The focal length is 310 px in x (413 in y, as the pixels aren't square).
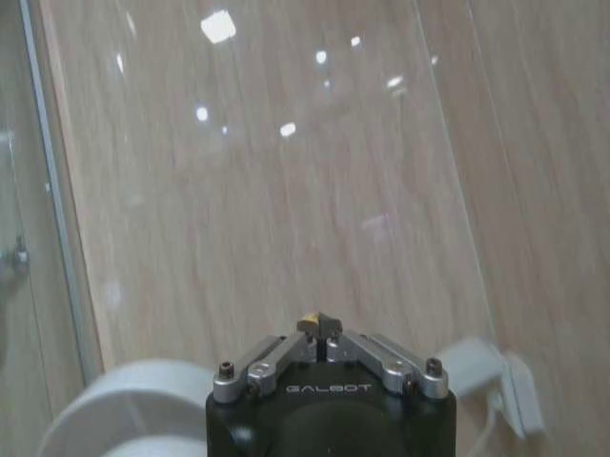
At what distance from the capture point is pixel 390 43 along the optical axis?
583 mm

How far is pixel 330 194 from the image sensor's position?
590mm

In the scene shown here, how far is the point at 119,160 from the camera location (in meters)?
0.641

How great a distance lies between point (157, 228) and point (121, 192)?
99 millimetres

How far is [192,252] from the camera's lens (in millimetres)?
619

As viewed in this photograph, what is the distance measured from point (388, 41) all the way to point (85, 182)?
25.82 inches

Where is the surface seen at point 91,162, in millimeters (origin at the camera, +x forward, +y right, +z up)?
(646, -456, 111)

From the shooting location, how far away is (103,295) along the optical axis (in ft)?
2.065

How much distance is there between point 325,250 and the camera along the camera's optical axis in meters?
0.589

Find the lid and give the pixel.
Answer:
(113, 406)

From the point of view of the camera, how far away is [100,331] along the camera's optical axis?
2.060 ft

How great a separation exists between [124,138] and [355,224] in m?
0.498

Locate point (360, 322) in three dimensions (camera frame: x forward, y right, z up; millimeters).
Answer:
(576, 100, -127)

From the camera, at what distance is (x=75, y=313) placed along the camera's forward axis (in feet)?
2.065

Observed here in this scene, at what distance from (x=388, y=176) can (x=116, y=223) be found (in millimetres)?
556
